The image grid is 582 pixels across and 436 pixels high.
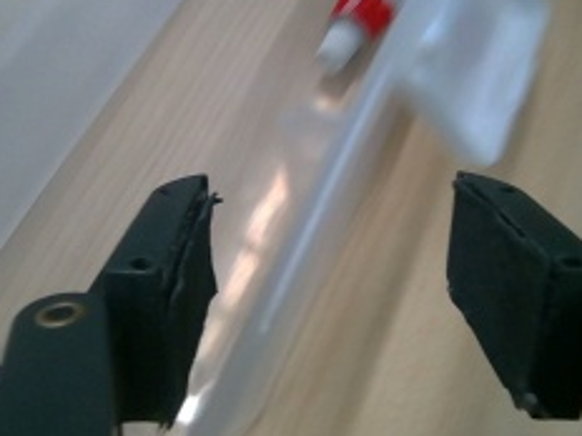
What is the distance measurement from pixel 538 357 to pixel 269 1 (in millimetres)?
244

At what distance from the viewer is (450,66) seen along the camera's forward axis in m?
0.171

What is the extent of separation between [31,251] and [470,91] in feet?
0.617

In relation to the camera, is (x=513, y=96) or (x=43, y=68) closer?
(x=513, y=96)

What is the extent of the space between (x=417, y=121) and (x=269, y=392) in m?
0.132

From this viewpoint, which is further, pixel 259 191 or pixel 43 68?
pixel 43 68

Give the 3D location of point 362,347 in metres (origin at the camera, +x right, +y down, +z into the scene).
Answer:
(0.027, 0.049, 0.211)

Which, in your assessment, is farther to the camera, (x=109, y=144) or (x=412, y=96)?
(x=109, y=144)

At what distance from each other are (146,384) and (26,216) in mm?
190

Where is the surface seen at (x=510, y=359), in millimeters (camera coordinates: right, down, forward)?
(33, 21, 83)

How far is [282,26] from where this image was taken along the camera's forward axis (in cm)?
26.9

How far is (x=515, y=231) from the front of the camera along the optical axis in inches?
3.23

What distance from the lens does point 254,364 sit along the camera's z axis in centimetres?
20.9

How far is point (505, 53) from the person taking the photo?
0.192 meters

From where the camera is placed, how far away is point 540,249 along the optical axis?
0.076 meters

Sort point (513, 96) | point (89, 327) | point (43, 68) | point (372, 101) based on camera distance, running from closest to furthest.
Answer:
point (89, 327)
point (372, 101)
point (513, 96)
point (43, 68)

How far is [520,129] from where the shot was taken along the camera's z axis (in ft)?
0.791

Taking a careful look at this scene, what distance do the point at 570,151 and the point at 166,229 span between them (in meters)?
0.209

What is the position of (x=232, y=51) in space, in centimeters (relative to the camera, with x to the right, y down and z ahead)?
(-2.9, -8.3, 26.6)

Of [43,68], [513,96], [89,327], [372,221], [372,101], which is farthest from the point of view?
[43,68]

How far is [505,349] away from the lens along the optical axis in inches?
3.33

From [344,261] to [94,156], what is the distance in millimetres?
124

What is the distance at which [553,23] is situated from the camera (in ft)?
0.856
